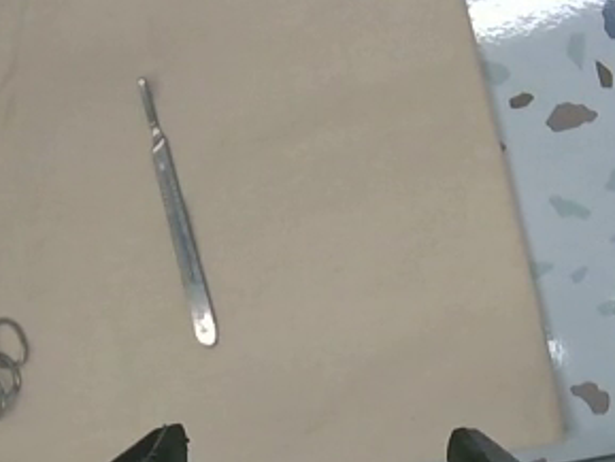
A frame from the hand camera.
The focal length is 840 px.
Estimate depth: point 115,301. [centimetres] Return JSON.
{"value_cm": 44.1}
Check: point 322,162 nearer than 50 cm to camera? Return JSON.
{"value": true}
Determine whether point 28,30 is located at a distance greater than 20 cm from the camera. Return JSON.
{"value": true}
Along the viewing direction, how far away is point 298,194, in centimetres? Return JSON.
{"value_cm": 40.9}
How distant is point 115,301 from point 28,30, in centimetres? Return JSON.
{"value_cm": 14.2}
